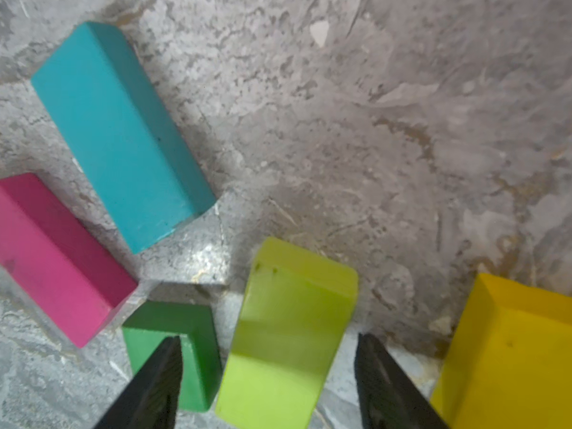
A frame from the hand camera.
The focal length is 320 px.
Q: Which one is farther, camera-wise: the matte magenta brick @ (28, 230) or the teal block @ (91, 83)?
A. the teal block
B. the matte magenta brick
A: B.
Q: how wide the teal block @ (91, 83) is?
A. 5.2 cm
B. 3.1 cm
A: B.
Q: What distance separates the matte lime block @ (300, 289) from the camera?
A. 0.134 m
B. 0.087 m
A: B.
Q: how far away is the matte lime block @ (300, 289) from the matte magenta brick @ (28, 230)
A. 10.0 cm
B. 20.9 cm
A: A.
